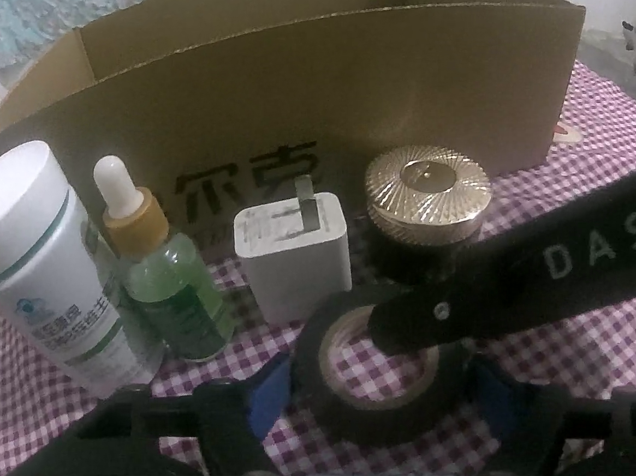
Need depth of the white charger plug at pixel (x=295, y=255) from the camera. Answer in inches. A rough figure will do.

6 inches

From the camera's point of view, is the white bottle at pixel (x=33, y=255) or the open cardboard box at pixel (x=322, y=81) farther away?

the open cardboard box

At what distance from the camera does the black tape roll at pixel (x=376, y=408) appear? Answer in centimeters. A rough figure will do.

14 centimeters

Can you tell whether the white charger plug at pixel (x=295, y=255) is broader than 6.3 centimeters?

no

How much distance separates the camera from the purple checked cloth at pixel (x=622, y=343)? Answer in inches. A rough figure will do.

7 inches

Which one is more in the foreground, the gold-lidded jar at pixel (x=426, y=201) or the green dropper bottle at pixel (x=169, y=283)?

the green dropper bottle

